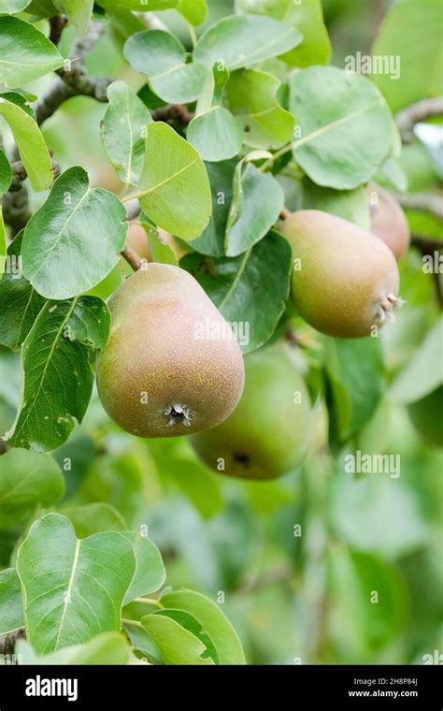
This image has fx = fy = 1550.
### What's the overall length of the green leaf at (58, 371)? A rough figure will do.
7 centimetres

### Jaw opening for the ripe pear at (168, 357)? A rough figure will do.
6 centimetres

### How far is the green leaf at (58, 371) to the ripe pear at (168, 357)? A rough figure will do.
6 centimetres

